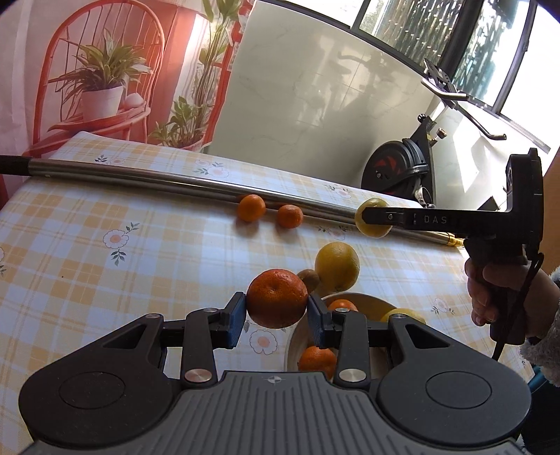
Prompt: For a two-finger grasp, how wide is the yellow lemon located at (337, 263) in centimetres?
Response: 5.2

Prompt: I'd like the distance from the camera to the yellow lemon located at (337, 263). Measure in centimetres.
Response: 28.6

